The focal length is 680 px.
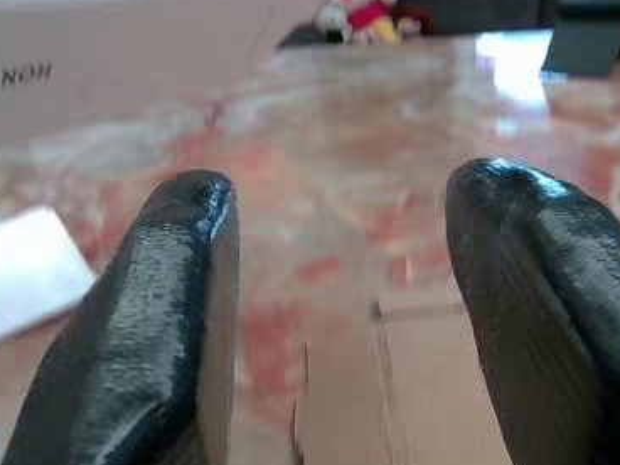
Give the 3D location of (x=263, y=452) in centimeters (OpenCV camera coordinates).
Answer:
(-1.5, 7.0, 21.4)

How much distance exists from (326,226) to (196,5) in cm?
18.4

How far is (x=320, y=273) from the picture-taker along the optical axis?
0.321m

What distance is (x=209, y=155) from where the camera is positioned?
49.5 cm

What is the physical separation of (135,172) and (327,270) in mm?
215

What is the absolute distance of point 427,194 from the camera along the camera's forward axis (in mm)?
391

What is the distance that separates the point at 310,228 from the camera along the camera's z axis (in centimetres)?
36.7

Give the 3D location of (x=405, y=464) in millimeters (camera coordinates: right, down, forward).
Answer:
(25, 61, 179)

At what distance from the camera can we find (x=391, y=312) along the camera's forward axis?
266mm

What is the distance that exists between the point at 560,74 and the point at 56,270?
452 millimetres

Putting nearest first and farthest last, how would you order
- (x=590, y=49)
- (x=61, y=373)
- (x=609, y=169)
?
(x=61, y=373)
(x=609, y=169)
(x=590, y=49)

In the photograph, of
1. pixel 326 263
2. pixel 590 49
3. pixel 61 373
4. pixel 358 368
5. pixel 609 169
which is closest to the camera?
pixel 61 373

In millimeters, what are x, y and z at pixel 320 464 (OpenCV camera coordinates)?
(3, 65, 188)

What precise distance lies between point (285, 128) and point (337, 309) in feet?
0.915

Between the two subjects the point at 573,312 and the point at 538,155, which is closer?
the point at 573,312

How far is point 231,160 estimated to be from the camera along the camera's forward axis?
48.4 cm

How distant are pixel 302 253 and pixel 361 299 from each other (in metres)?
0.058

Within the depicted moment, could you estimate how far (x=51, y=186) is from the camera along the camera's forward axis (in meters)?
0.482

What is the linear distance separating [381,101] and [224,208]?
51.3cm

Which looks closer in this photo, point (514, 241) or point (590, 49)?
point (514, 241)

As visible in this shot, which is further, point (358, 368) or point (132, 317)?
point (358, 368)

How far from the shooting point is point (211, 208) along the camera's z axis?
0.259 feet

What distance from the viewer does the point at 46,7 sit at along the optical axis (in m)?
0.162
